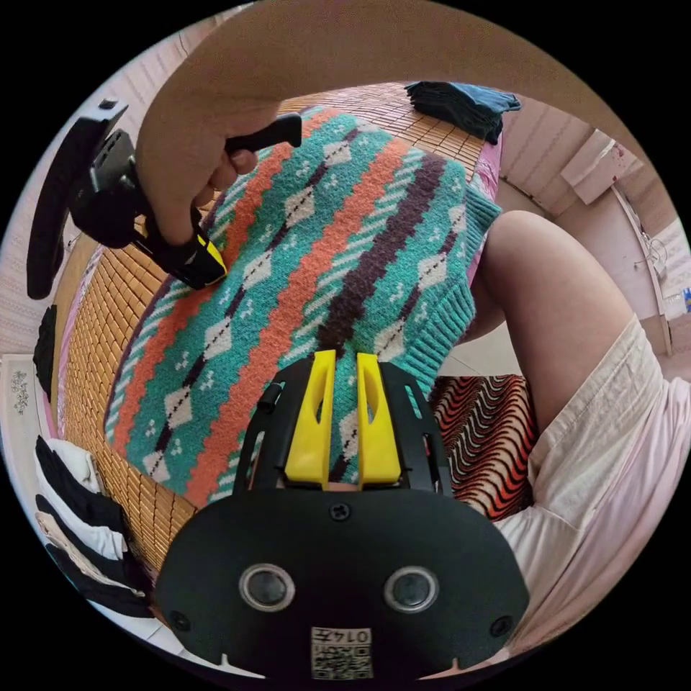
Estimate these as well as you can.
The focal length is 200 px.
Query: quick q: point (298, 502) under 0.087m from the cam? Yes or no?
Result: yes
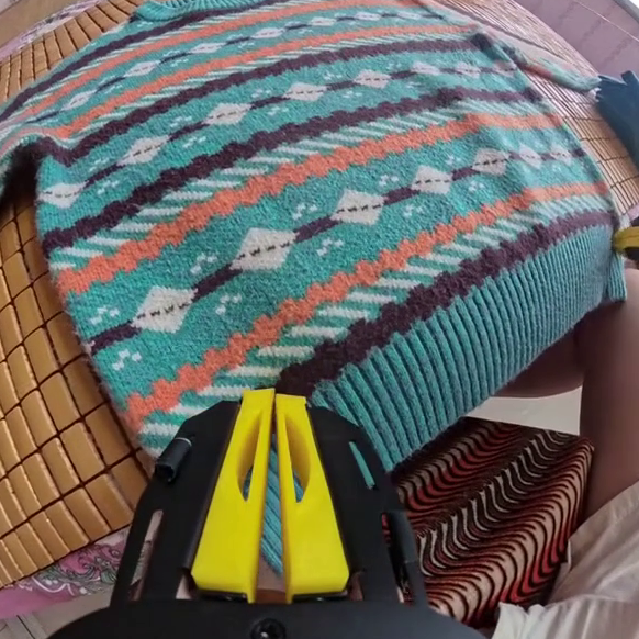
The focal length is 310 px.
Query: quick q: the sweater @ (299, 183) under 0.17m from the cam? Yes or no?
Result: no
